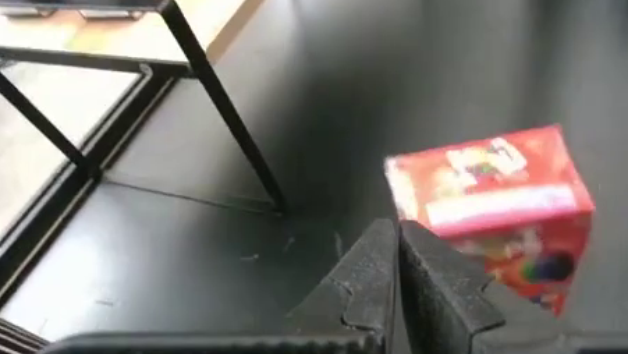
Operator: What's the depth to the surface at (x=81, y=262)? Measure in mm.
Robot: 365 mm
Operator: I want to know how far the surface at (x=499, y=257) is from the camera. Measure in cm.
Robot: 16.7 cm
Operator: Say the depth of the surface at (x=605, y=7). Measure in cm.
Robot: 37.9 cm
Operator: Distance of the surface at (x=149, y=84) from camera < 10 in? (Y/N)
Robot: N
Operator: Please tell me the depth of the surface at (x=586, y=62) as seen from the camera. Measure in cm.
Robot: 34.6 cm
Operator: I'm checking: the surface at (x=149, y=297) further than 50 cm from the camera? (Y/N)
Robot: N
